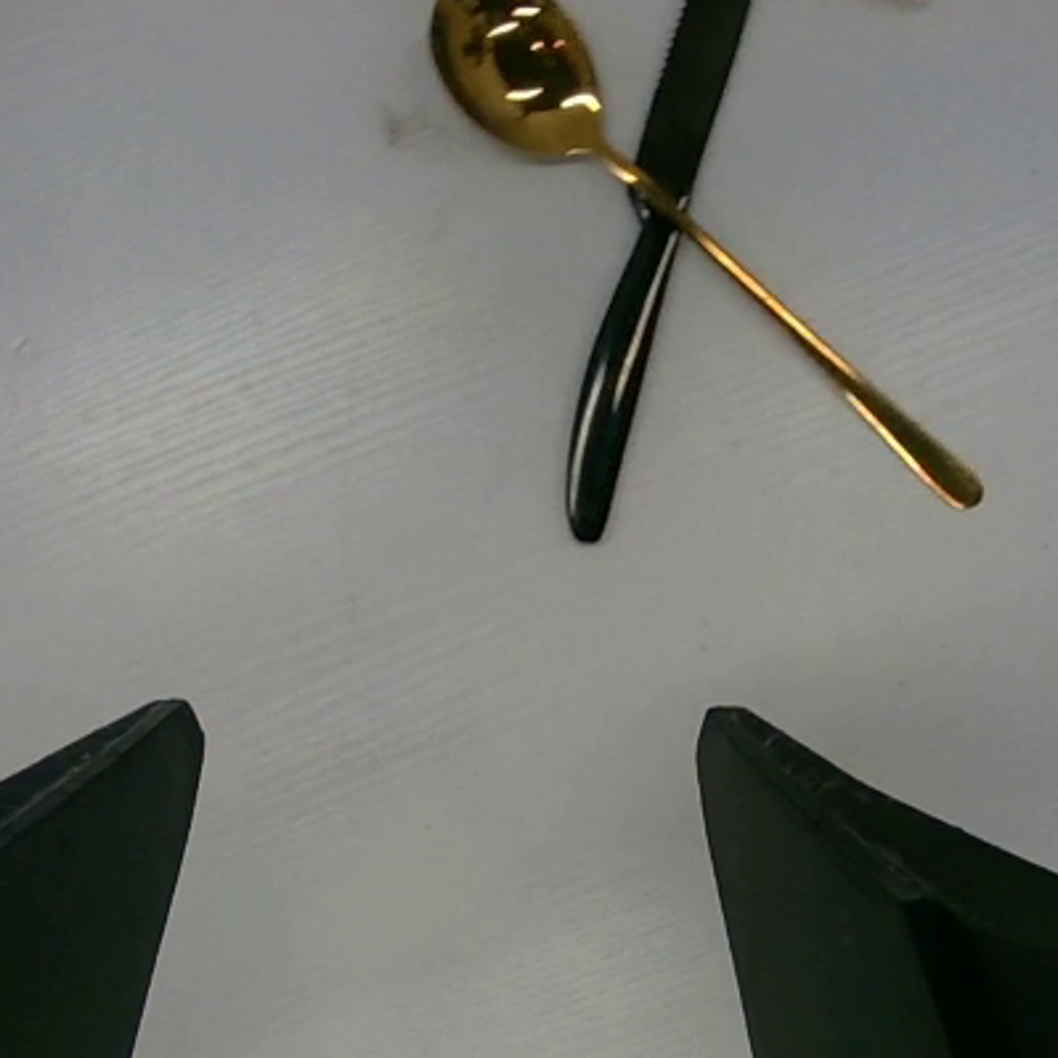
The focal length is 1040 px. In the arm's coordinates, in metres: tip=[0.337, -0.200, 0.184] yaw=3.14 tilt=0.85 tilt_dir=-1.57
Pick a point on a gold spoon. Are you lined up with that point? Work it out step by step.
Gold spoon: pixel (515, 67)
Where the gripper would land, going straight down: (471, 647)
Offset right in the image ≈ 0.012 m
Offset up in the image ≈ 0.161 m
Image right, in the arm's axes = (cos(yaw), sin(yaw)) = (cos(3.14), sin(3.14)) = (-1.000, 0.002)
Image up, in the arm's axes = (-sin(yaw), cos(yaw)) = (-0.002, -1.000)
Move = offset right × image right + offset up × image up = 0.012 × (-1.000, 0.002) + 0.161 × (-0.002, -1.000) = (-0.012, -0.161) m
New position = tip + move = (0.337, -0.200) + (-0.012, -0.161) = (0.325, -0.361) m
Distance to move = √((-0.012)² + (-0.161)²) = 0.161 m
Lined up (within 0.02 m)? 0.161 ≥ 0.02, so no
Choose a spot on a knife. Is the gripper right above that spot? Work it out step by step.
Knife: pixel (717, 6)
Where the gripper would land, going straight down: (471, 647)
Offset right in the image ≈ 0.070 m
Offset up in the image ≈ 0.186 m
Image right, in the arm's axes = (cos(yaw), sin(yaw)) = (cos(3.14), sin(3.14)) = (-1.000, 0.002)
Image up, in the arm's axes = (-sin(yaw), cos(yaw)) = (-0.002, -1.000)
Move = offset right × image right + offset up × image up = 0.070 × (-1.000, 0.002) + 0.186 × (-0.002, -1.000) = (-0.070, -0.186) m
New position = tip + move = (0.337, -0.200) + (-0.070, -0.186) = (0.267, -0.386) m
Distance to move = √((-0.070)² + (-0.186)²) = 0.199 m
Lined up (within 0.02 m)? 0.199 ≥ 0.02, so no
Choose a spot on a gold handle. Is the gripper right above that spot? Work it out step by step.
Gold handle: pixel (916, 446)
Where the gripper would land, going straight down: (471, 647)
Offset right in the image ≈ 0.131 m
Offset up in the image ≈ 0.061 m
Image right, in the arm's axes = (cos(yaw), sin(yaw)) = (cos(3.14), sin(3.14)) = (-1.000, 0.002)
Image up, in the arm's axes = (-sin(yaw), cos(yaw)) = (-0.002, -1.000)
Move = offset right × image right + offset up × image up = 0.131 × (-1.000, 0.002) + 0.061 × (-0.002, -1.000) = (-0.131, -0.061) m
New position = tip + move = (0.337, -0.200) + (-0.131, -0.061) = (0.206, -0.261) m
Distance to move = √((-0.131)² + (-0.061)²) = 0.145 m
Lined up (within 0.02 m)? 0.145 ≥ 0.02, so no
